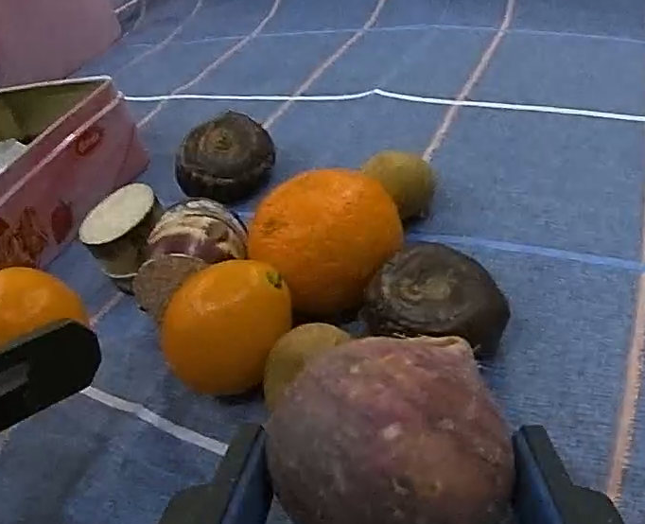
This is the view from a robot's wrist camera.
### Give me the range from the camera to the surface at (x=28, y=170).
Somewhere near 0.227 m.

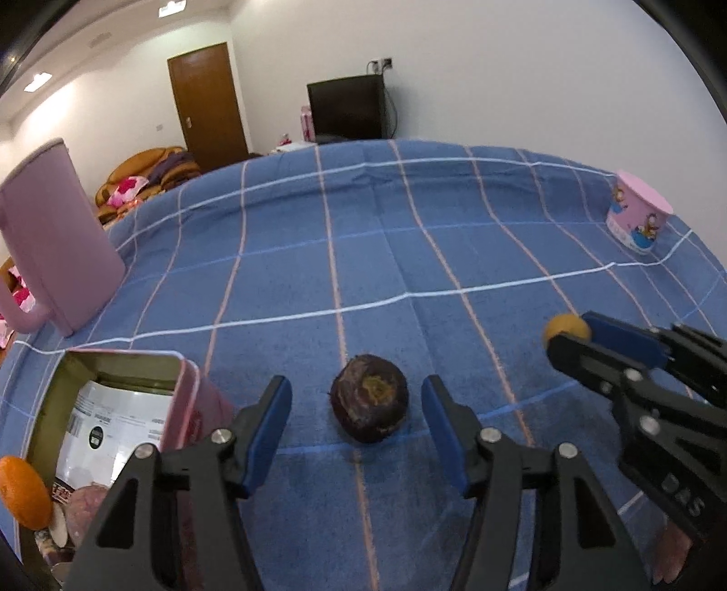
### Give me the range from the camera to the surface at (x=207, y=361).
Somewhere near 0.164 m.

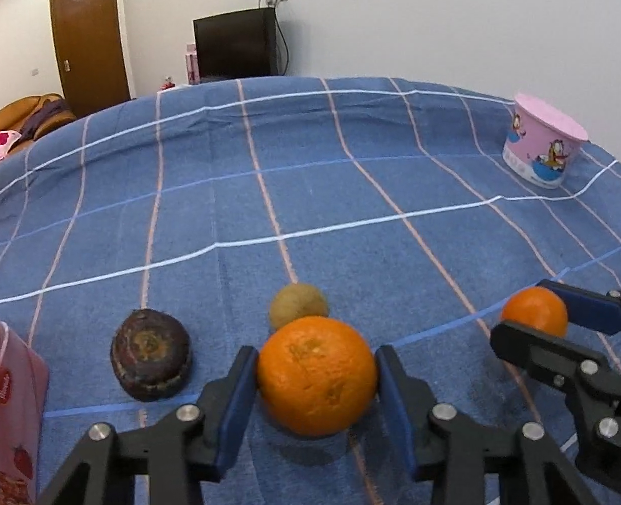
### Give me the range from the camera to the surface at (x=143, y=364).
Somewhere near 0.108 m.

